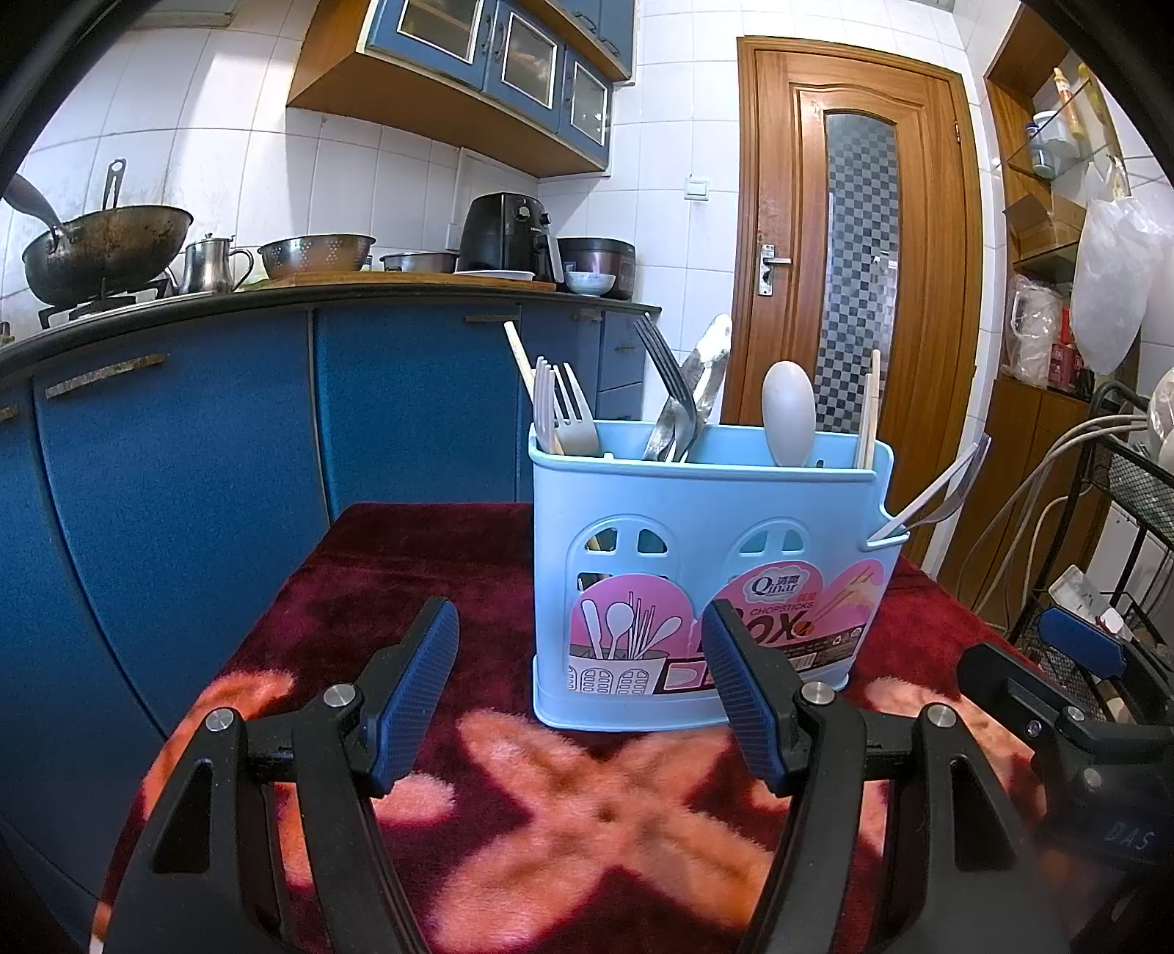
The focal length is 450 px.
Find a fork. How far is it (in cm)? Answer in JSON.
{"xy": [654, 343], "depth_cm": 18.9}
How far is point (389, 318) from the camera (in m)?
0.581
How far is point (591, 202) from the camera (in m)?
1.463
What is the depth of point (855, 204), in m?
1.071
